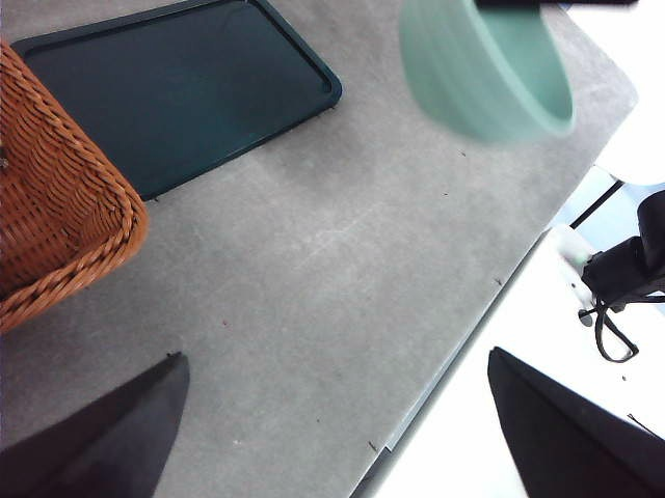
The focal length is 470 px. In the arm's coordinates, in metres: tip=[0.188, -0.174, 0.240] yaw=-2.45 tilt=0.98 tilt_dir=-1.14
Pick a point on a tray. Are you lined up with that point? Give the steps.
Tray: at (176, 83)
Where the gripper would land if lowered vertically: (219, 476)
Offset right in the picture ≈ -0.082 m
Offset up in the picture ≈ 0.310 m
Picture right, in the arm's axes = (cos(yaw), sin(yaw)) = (cos(-2.45), sin(-2.45)) = (-0.770, -0.638)
Picture up, in the arm's axes = (-sin(yaw), cos(yaw)) = (0.638, -0.770)
Move = offset right · picture right + offset up · picture up = -0.082 · (-0.770, -0.638) + 0.310 · (0.638, -0.770) = (0.261, -0.186) m
Target = tip + move = (0.188, -0.174) + (0.261, -0.186) = (0.449, -0.360) m
Length of the move = √(0.261² + (-0.186)²) = 0.320 m
Lined up (within 0.02 m)? 0.320 ≥ 0.02, so no
